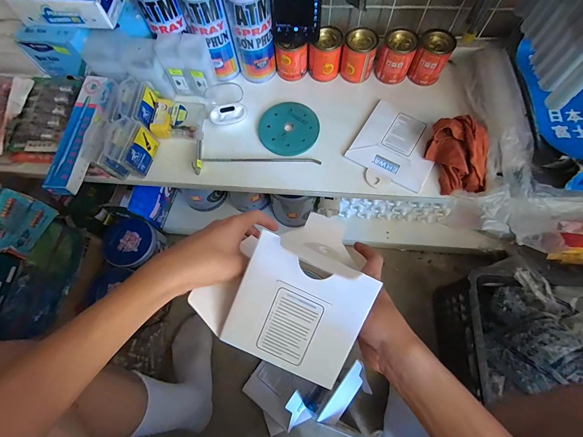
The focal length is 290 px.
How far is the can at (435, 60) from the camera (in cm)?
49.6
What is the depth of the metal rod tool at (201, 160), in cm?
47.4
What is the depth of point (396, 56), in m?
0.474
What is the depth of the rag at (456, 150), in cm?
44.2
